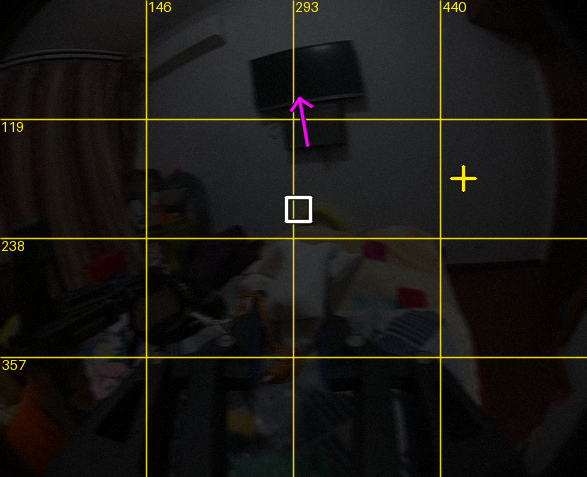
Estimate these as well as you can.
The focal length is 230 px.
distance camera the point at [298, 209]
The camera is 1.63 m from the point at [298, 209].
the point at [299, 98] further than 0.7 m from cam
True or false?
True
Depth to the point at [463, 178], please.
1.16 m or so.
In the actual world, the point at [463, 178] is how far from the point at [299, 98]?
Approximately 1.24 m.
